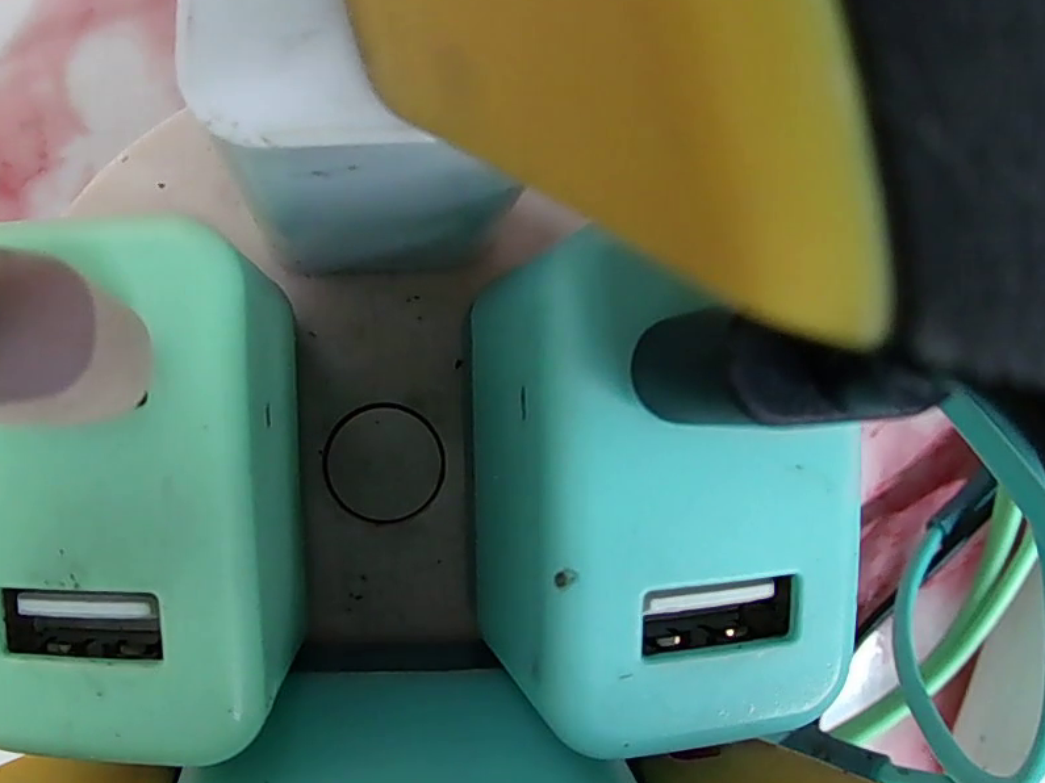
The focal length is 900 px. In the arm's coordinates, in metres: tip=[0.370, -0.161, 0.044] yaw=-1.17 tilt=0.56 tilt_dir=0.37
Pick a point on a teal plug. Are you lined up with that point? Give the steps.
Teal plug: pixel (400, 750)
Where the gripper would land: (356, 718)
Error right in the image ≈ 0.003 m
Error up in the image ≈ 0.006 m (measured in the arm's xy plane; from this camera angle, the point appears below the landing spot)
Image right, in the arm's axes = (cos(yaw), sin(yaw)) = (cos(-1.17), sin(-1.17)) = (0.390, -0.921)
Image up, in the arm's axes = (-sin(yaw), cos(yaw)) = (0.921, 0.390)
Move = error right × image right + error up × image up = 0.003 × (0.390, -0.921) + 0.006 × (0.921, 0.390) = (0.007, 0.000) m
Goal = tip + move = (0.370, -0.161) + (0.007, 0.000) = (0.377, -0.161) m
Length of the move = √(0.007² + 0.000²) = 0.007 m
Lined up (within 0.02 m)? 0.007 < 0.02, so yes
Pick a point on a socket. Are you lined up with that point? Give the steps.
Socket: pixel (381, 344)
Where the gripper would land: (356, 718)
Error right in the image ≈ 0.003 m
Error up in the image ≈ 0.042 m
Image right, in the arm's axes = (cos(yaw), sin(yaw)) = (cos(-1.17), sin(-1.17)) = (0.390, -0.921)
Image up, in the arm's axes = (-sin(yaw), cos(yaw)) = (0.921, 0.390)
Move = error right × image right + error up × image up = 0.003 × (0.390, -0.921) + 0.042 × (0.921, 0.390) = (0.040, 0.014) m
Goal = tip + move = (0.370, -0.161) + (0.040, 0.014) = (0.410, -0.147) m
Length of the move = √(0.040² + 0.014²) = 0.042 m
Lined up (within 0.02 m)? 0.042 ≥ 0.02, so no
